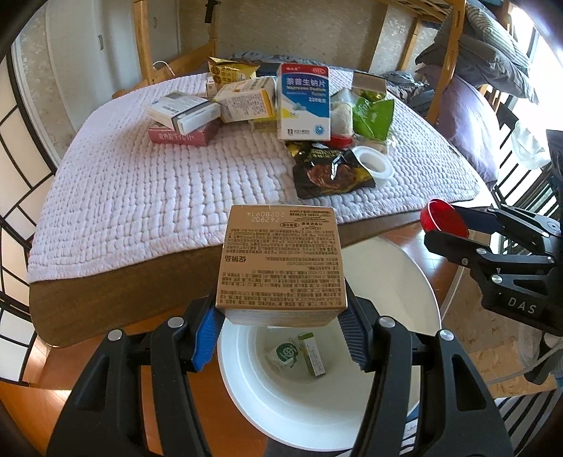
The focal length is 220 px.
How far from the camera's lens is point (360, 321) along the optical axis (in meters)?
0.075

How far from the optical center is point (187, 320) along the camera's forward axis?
0.075 meters

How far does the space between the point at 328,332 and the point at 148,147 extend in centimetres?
44.0

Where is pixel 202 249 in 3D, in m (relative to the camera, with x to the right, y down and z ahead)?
(-0.056, 0.014, 0.151)

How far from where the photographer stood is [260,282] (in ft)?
0.288

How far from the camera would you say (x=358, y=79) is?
0.792 feet

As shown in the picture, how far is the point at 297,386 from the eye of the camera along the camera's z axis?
327 millimetres

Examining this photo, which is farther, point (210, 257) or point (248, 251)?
point (210, 257)

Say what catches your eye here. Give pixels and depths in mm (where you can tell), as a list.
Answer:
- tan printed cardboard box (282, 259): 94 mm
- white round plastic bin (397, 281)
- bench (116, 288): 124 mm

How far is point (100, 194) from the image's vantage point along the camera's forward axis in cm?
16.1

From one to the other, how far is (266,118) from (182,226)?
0.459ft

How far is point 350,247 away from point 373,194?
5.8cm

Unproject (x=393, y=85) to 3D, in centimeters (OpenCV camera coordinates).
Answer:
(104.1, -130.9, 143.8)

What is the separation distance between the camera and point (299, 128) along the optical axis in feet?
0.572

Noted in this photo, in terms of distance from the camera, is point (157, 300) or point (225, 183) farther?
point (225, 183)

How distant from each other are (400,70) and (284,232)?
2516mm

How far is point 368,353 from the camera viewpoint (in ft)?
0.205

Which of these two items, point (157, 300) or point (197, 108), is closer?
point (157, 300)
